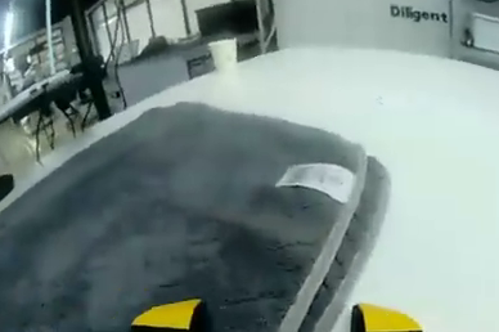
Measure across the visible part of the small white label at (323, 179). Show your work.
Actual size ≈ 5.3 cm
Edge pixels: (285, 170), (353, 187)
Size in the image = sqrt((353 - 285)^2 + (187 - 170)^2) = 70 px
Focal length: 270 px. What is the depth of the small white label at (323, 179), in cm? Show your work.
Distance = focal length * actual size / size in the image = 270 * 5.3 / 70 = 20.4 cm
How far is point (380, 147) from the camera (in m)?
0.251
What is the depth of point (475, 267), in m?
0.124
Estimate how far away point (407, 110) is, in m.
0.327
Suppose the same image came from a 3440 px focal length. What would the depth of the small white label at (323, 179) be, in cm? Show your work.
Distance = focal length * actual size / size in the image = 3440 * 5.3 / 70 = 260.5 cm
